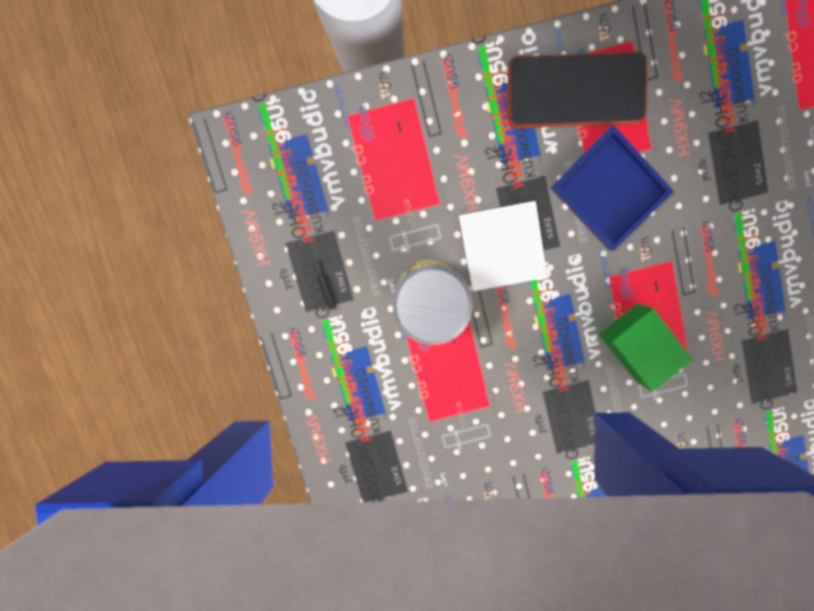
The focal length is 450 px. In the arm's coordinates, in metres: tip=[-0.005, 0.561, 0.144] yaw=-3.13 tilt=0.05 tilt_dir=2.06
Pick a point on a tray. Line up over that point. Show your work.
Tray: pixel (612, 189)
Where the gripper would land: (422, 318)
Gap right in the picture ≈ 0.204 m
Gap up in the picture ≈ 0.112 m
Picture right, in the arm's axes = (cos(yaw), sin(yaw)) = (cos(-3.13), sin(-3.13)) = (-1.000, -0.012)
Picture up, in the arm's axes = (-sin(yaw), cos(yaw)) = (0.012, -1.000)
Move = gap right × picture right + gap up × picture up = 0.204 × (-1.000, -0.012) + 0.112 × (0.012, -1.000) = (-0.203, -0.114) m
Target = tip + move = (-0.005, 0.561) + (-0.203, -0.114) = (-0.208, 0.447) m
Length of the move = √((-0.203)² + (-0.114)²) = 0.233 m
Lined up before moving (within 0.02 m)? 0.233 ≥ 0.02, so no
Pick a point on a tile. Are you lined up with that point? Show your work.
Tile: pixel (503, 246)
Where the gripper would land: (422, 318)
Gap right in the picture ≈ 0.089 m
Gap up in the picture ≈ 0.055 m
Picture right, in the arm's axes = (cos(yaw), sin(yaw)) = (cos(-3.13), sin(-3.13)) = (-1.000, -0.012)
Picture up, in the arm's axes = (-sin(yaw), cos(yaw)) = (0.012, -1.000)
Move = gap right × picture right + gap up × picture up = 0.089 × (-1.000, -0.012) + 0.055 × (0.012, -1.000) = (-0.088, -0.056) m
Target = tip + move = (-0.005, 0.561) + (-0.088, -0.056) = (-0.093, 0.505) m
Length of the move = √((-0.088)² + (-0.056)²) = 0.104 m
Lined up (within 0.02 m)? 0.104 ≥ 0.02, so no
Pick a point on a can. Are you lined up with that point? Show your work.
Can: pixel (431, 303)
Where the gripper would land: (422, 318)
Gap right in the picture ≈ 0.008 m
Gap up in the picture ≈ 0.012 m
Picture right, in the arm's axes = (cos(yaw), sin(yaw)) = (cos(-3.13), sin(-3.13)) = (-1.000, -0.012)
Picture up, in the arm's axes = (-sin(yaw), cos(yaw)) = (0.012, -1.000)
Move = gap right × picture right + gap up × picture up = 0.008 × (-1.000, -0.012) + 0.012 × (0.012, -1.000) = (-0.008, -0.012) m
Target = tip + move = (-0.005, 0.561) + (-0.008, -0.012) = (-0.013, 0.549) m
Length of the move = √((-0.008)² + (-0.012)²) = 0.014 m
Lined up (within 0.02 m)? 0.014 < 0.02, so yes
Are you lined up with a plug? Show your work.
Plug: pixel (326, 288)
Where the gripper would land: (422, 318)
Gap right in the picture ≈ -0.099 m
Gap up in the picture ≈ 0.016 m
Picture right, in the arm's axes = (cos(yaw), sin(yaw)) = (cos(-3.13), sin(-3.13)) = (-1.000, -0.012)
Picture up, in the arm's axes = (-sin(yaw), cos(yaw)) = (0.012, -1.000)
Move = gap right × picture right + gap up × picture up = -0.099 × (-1.000, -0.012) + 0.016 × (0.012, -1.000) = (0.099, -0.015) m
Target = tip + move = (-0.005, 0.561) + (0.099, -0.015) = (0.094, 0.546) m
Length of the move = √(0.099² + (-0.015)²) = 0.100 m
Lined up (within 0.02 m)? 0.100 ≥ 0.02, so no
